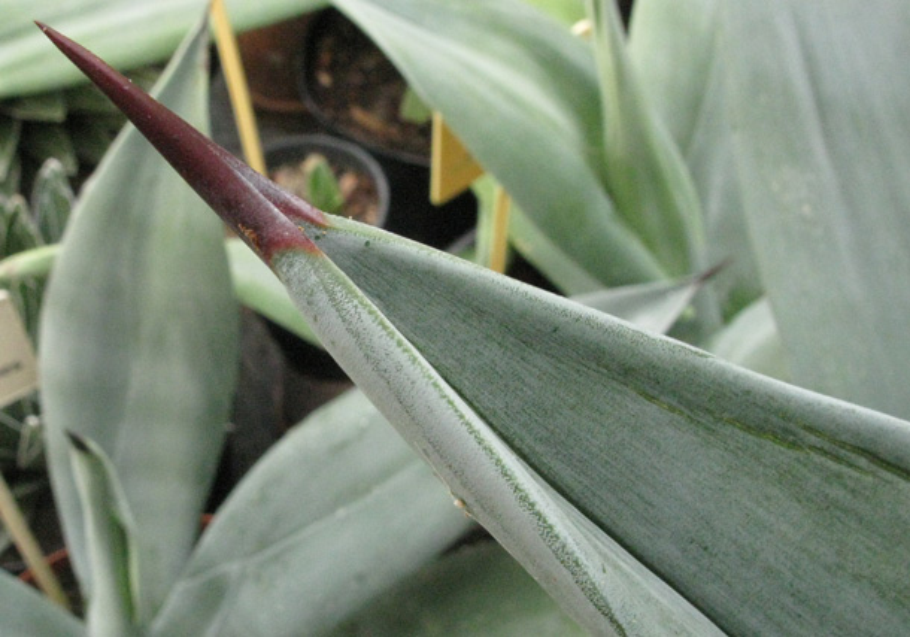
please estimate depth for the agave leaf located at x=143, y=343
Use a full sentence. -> The distance from the camera to the agave leaf located at x=143, y=343 comes out to 46.1 centimeters.
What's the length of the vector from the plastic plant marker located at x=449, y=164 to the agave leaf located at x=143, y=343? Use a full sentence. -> The agave leaf located at x=143, y=343 lies at a distance from the plastic plant marker located at x=449, y=164 of about 14.9 centimeters.
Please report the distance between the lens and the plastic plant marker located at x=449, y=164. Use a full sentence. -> From the viewpoint of this photo, the plastic plant marker located at x=449, y=164 is 51.7 centimeters away.
